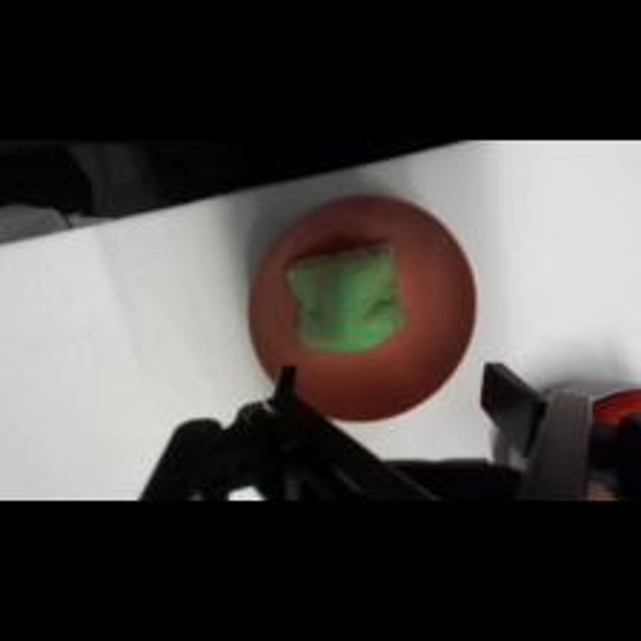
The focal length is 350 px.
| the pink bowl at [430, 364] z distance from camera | 29.3 cm |
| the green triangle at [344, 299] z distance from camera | 27.7 cm |
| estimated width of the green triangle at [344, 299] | 8.5 cm |
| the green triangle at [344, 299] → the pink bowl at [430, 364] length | 9.3 cm |
